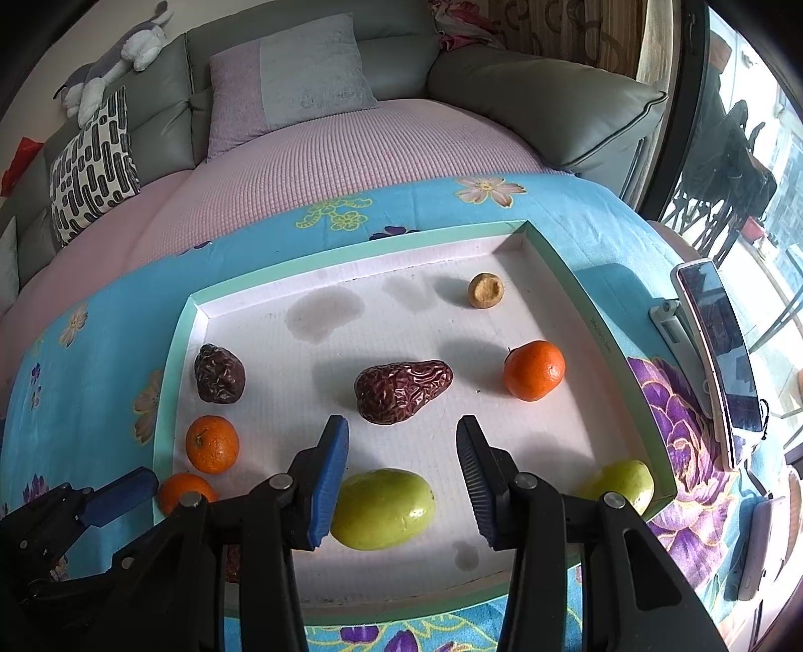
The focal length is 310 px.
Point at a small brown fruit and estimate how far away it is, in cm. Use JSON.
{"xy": [486, 290], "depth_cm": 20.1}
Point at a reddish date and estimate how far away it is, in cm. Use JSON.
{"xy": [402, 389], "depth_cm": 15.5}
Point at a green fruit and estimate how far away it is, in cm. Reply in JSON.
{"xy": [382, 507], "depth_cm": 11.2}
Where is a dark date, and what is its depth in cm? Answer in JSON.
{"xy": [219, 374], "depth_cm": 16.7}
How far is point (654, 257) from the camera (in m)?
0.236
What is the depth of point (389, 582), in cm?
12.5
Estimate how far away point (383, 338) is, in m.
0.207
